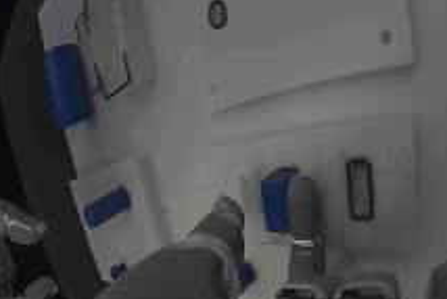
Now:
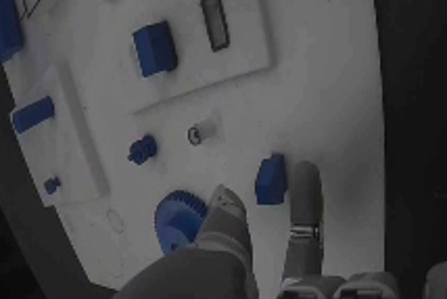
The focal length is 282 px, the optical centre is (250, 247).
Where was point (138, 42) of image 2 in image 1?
[271, 198]
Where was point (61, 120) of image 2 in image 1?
[137, 215]
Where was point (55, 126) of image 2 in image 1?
[129, 219]
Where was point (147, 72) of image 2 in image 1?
[277, 232]
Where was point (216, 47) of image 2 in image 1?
[357, 218]
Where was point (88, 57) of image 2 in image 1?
[180, 163]
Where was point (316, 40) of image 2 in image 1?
out of view
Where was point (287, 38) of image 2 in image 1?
[432, 223]
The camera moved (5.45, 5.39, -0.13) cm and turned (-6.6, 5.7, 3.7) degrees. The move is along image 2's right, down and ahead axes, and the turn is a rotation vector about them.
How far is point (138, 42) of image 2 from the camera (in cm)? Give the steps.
Match in image 1: (271, 198)
Lens distortion: too large to triangulate
Estimated depth ≈ 12.9 cm
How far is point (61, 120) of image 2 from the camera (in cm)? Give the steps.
Match in image 1: (137, 215)
Lens distortion: too large to triangulate
Estimated depth ≈ 21.0 cm
